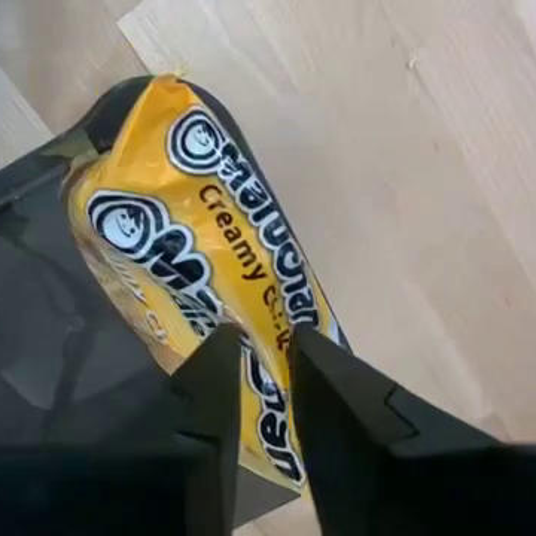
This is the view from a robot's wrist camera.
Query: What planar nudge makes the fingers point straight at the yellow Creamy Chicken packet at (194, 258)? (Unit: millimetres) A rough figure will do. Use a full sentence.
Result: To face the yellow Creamy Chicken packet at (194, 258) head-on, the hand should translate 19 millimetres to the left and 18 millimetres up.
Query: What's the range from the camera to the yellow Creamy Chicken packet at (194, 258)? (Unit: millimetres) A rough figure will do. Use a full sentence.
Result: The distance from the camera to the yellow Creamy Chicken packet at (194, 258) comes out to 115 millimetres.
